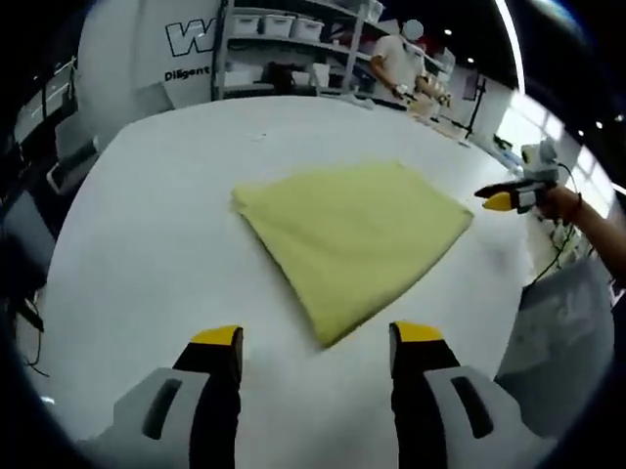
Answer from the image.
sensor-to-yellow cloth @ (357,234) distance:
0.24 meters
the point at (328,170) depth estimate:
0.35 meters
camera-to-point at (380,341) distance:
0.16 meters
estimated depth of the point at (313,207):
0.27 meters
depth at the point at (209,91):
1.76 meters
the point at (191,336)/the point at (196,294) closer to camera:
the point at (191,336)
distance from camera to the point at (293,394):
0.12 meters
